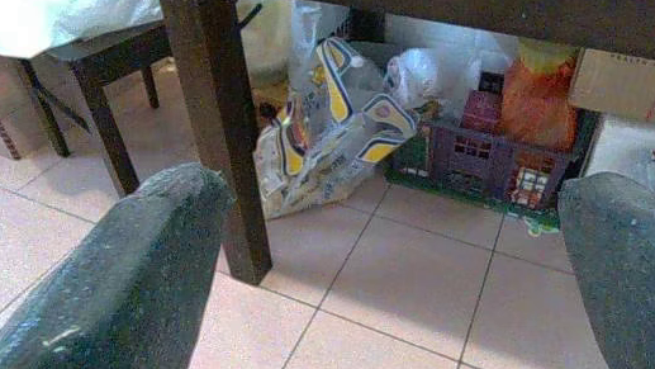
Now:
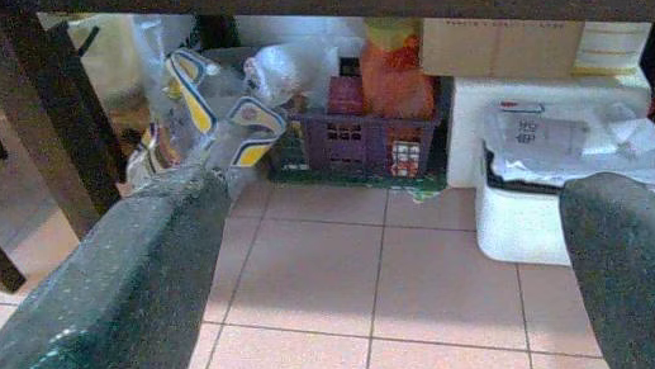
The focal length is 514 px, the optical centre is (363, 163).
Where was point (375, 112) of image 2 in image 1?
[509, 134]
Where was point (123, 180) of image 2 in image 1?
[254, 149]
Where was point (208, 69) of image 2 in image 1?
[353, 60]
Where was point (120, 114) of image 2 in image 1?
[262, 88]
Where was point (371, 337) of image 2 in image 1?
[460, 362]
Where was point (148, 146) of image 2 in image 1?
[282, 123]
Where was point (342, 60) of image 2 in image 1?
[484, 74]
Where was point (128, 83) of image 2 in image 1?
[275, 60]
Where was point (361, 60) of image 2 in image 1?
[507, 78]
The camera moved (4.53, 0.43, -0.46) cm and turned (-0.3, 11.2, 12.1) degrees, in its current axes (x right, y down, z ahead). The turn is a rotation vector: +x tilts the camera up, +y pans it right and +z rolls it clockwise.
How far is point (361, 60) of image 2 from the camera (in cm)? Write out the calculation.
In image 1: (507, 78)
Lens distortion: small
Corrected for the turn = (507, 78) rotated by (0.3, -11.2, -12.1) degrees = (383, 61)
Disparity in x = 383 − 361 = 22 px
Pixels from centre = 383 − 363 = 20 px
Depth = (focal length × move right − pixels from centre × move ahead) / disparity = (514 × 4.53 − 20 × (-0.46)) / 22 = (2328.42 − (-9.2)) / 22 = 2337.62 / 22 = 106.3 cm
